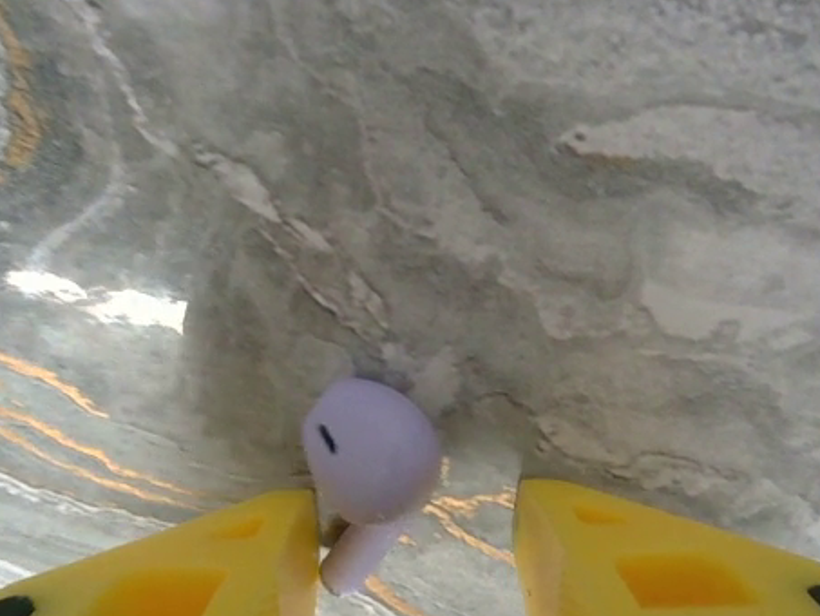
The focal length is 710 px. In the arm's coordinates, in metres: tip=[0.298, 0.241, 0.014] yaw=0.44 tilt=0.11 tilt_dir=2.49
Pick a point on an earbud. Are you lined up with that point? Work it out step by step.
Earbud: at (370, 442)
Going straight down, the gripper lands at: (420, 516)
Offset right in the picture ~ -0.005 m
Offset up in the picture ~ 0.018 m
Picture right, in the arm's axes = (cos(yaw), sin(yaw)) = (cos(0.44), sin(0.44)) = (0.905, 0.426)
Picture up, in the arm's axes = (-sin(yaw), cos(yaw)) = (-0.426, 0.905)
Move = offset right * picture right + offset up * picture up = -0.005 * (0.905, 0.426) + 0.018 * (-0.426, 0.905) = (-0.012, 0.014) m
Target = tip + move = (0.298, 0.241) + (-0.012, 0.014) = (0.286, 0.255) m
Distance to move = sqrt((-0.012)**2 + 0.014**2) = 0.018 m
Lined up (within 0.02 m)? 0.018 < 0.02, so yes
